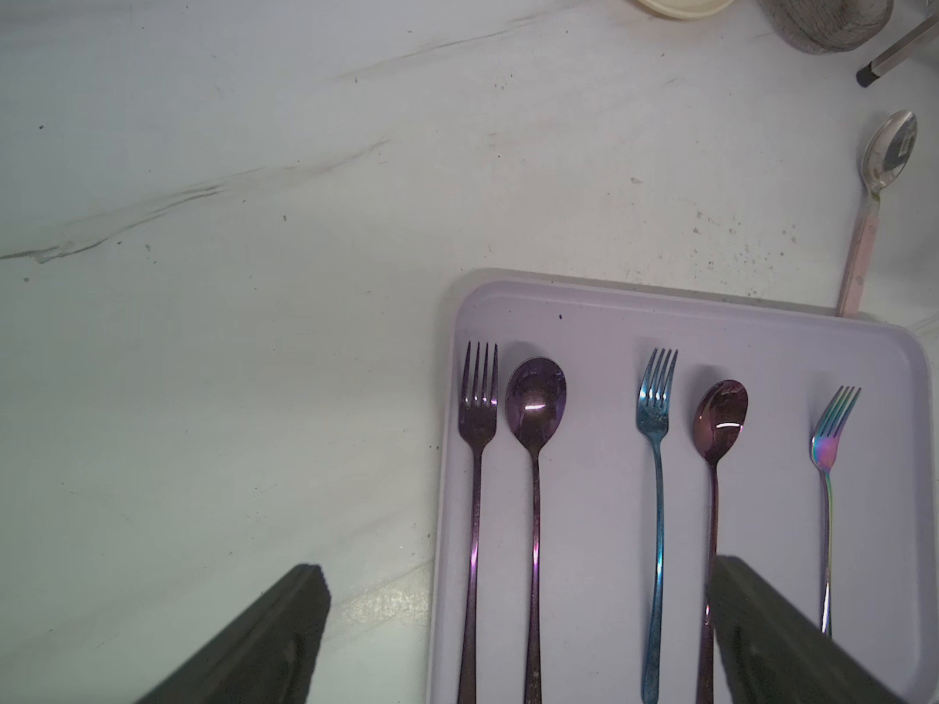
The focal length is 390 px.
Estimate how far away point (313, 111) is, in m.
0.248
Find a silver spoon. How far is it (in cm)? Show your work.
Pixel: (890, 145)
Edge pixels: (841, 291), (902, 110)
Apparent size = √((902 - 841)² + (291 - 110)²) = 191 px
Real size ≈ 16.8 cm
Distance = focal length · real size / apparent size = 390 · 16.8 / 191 = 34.3 cm
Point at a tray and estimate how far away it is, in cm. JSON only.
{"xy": [793, 355], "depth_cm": 30.7}
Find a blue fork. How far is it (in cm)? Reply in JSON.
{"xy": [652, 416], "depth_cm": 26.9}
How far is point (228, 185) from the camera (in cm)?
23.2
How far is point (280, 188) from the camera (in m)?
0.238
